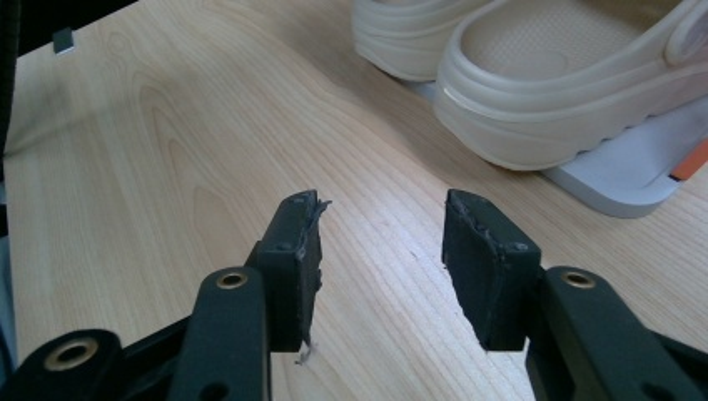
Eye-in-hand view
Which of the spot at (471, 294) and the spot at (65, 319) is at the greater distance from the camera?
=> spot at (65, 319)
Which of the spot at (373, 67) and the spot at (501, 209) is at the greater distance from the camera?
=> spot at (373, 67)
Which of the spot at (409, 101) and the spot at (349, 286) is at the greater distance from the camera?
=> spot at (409, 101)
The spot at (520, 22) is how far from the camera (mm)? Roughly is fine.
=> 201
